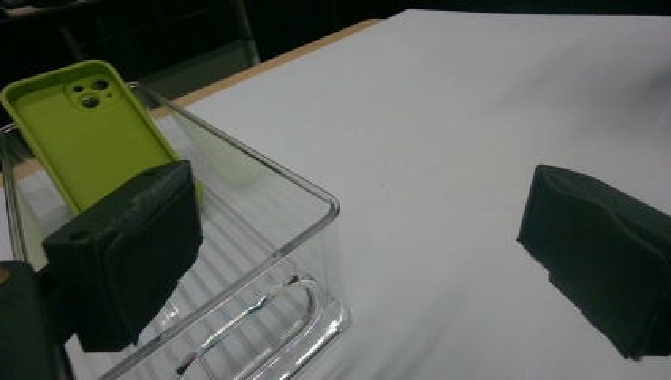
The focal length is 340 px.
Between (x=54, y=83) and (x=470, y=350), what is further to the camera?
(x=54, y=83)

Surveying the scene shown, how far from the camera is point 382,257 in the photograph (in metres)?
0.200

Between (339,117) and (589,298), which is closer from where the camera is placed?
(589,298)

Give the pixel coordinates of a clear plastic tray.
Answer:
[272, 298]

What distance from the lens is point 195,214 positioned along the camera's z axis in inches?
3.48

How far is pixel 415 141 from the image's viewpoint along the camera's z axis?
293mm

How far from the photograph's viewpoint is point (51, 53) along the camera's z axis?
49.81 inches

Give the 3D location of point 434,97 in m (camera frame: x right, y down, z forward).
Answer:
(0.103, -0.096, 0.356)

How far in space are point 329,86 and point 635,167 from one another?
30.1 centimetres

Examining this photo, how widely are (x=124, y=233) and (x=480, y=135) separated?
280 mm

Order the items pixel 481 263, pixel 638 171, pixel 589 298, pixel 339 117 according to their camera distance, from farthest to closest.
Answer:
pixel 339 117
pixel 638 171
pixel 481 263
pixel 589 298

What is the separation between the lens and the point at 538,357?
0.146m

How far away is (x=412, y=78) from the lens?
1.322ft

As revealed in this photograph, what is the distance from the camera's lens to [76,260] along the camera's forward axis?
58 millimetres

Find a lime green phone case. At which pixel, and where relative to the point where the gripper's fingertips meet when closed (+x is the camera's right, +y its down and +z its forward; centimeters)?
(94,133), offset (-18.7, -4.3, 13.9)

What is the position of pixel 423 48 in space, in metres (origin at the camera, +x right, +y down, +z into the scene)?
(0.123, -0.199, 0.480)

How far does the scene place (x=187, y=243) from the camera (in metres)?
0.084

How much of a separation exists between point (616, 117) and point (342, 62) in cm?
32.0

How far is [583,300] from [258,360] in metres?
0.132
